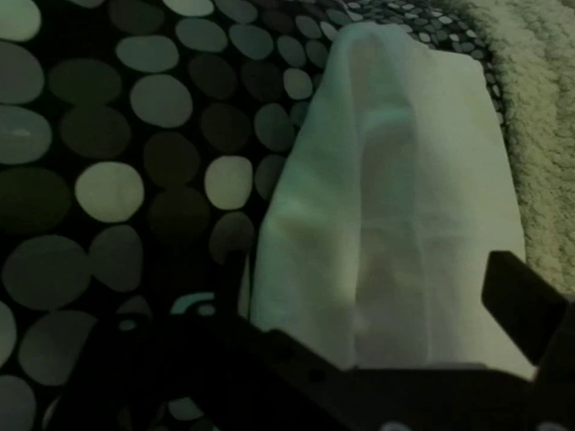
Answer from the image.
Q: Which of the spot @ (x=387, y=204) and the spot @ (x=41, y=169) is the camera farther from?
A: the spot @ (x=387, y=204)
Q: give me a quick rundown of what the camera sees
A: A folded white cloth lies on a dark fabric covered in round grey, white and greenish dots. A fluffy cream textile runs down the right side, and dark gripper parts fill the bottom of the view. The lighting is dim with a green tint.
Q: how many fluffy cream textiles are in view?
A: There is one, along the right edge.
Q: Checking: how far is the spot @ (x=41, y=169) from the spot @ (x=387, y=204) (centimetres)?
A: about 16.8cm
Q: the depth at the spot at pixel (x=481, y=319) (centimetres)?
A: about 30.1cm
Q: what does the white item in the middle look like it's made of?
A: It looks like thin, soft cloth.
